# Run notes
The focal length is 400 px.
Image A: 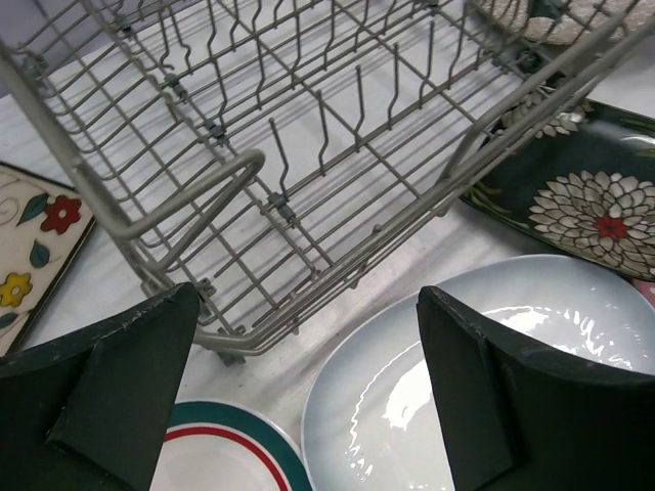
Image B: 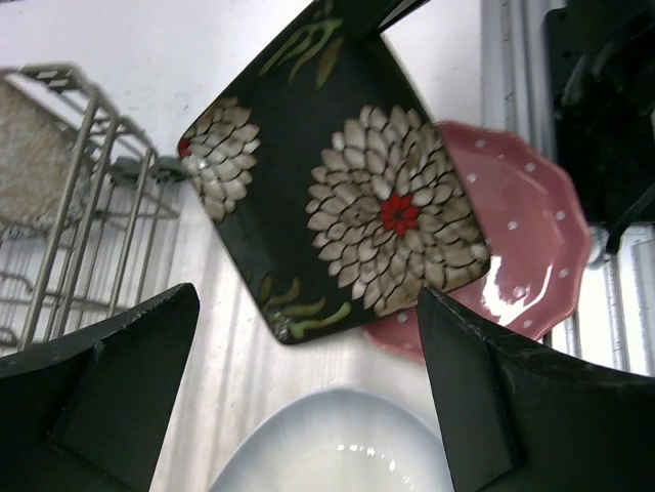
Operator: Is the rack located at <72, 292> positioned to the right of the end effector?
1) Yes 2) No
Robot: 2) No
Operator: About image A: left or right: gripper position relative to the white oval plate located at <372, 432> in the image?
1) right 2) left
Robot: 2) left
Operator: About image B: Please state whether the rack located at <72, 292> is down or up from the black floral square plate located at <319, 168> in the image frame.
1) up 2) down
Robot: 2) down
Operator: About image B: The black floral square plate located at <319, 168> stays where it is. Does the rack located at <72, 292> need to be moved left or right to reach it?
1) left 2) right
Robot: 2) right
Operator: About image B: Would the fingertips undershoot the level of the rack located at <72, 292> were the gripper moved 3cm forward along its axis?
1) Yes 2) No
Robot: 1) Yes
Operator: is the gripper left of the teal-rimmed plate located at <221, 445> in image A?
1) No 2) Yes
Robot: 1) No
